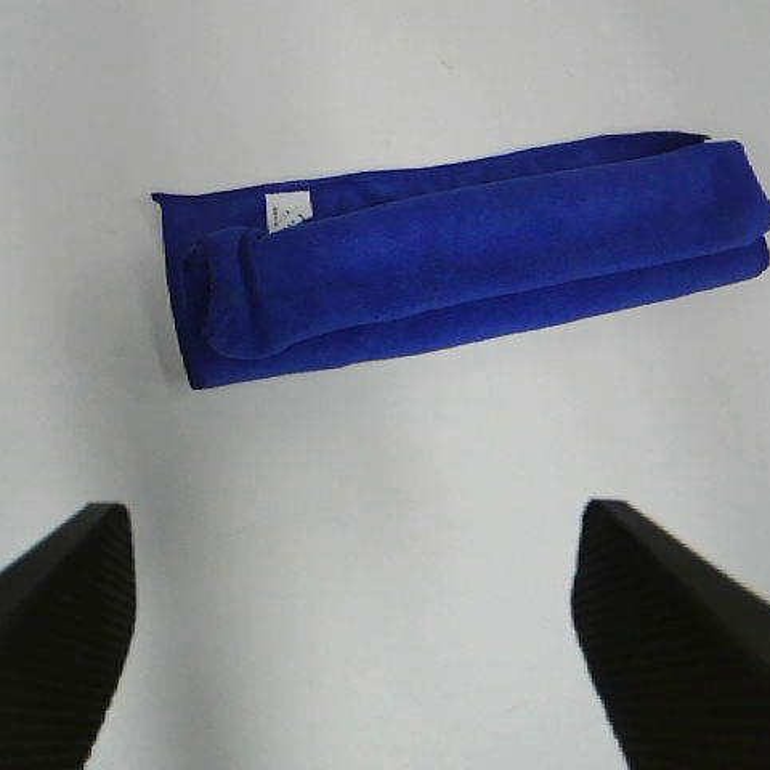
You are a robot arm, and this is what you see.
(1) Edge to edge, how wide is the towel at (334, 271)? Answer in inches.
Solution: 4.0 in.
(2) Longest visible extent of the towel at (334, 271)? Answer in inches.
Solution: 13.7 in.
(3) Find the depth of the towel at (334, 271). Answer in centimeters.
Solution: 39.0 cm.
